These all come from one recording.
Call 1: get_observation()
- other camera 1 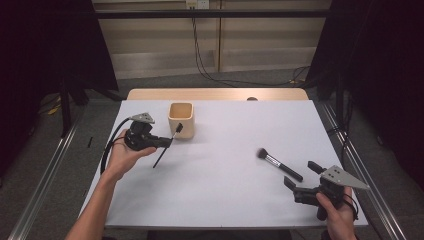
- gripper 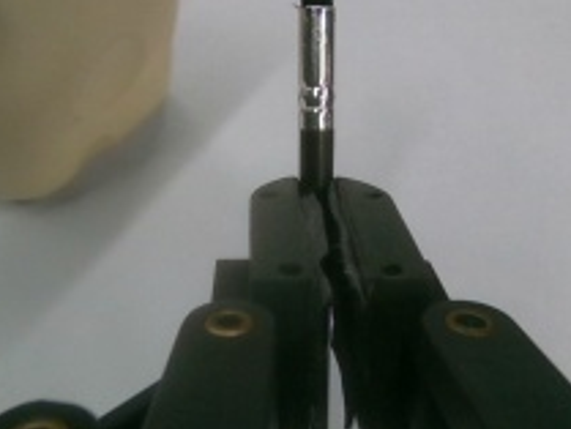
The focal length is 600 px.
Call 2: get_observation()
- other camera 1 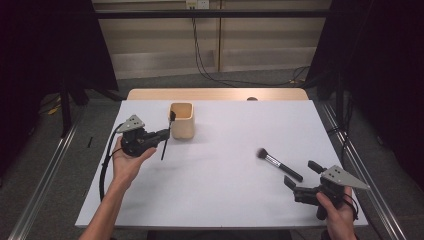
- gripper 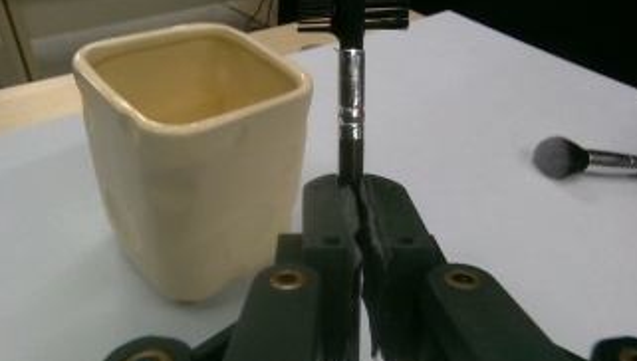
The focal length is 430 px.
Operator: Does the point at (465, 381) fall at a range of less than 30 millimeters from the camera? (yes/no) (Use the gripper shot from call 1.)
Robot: no
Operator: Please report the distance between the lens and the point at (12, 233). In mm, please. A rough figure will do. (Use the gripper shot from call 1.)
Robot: 186 millimeters
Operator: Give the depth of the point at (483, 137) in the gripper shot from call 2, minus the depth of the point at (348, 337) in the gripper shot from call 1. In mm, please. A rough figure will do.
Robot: 301 millimeters
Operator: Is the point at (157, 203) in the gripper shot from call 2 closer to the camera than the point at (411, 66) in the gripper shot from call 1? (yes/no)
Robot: yes
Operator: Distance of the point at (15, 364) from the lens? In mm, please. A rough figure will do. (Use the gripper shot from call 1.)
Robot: 169 millimeters
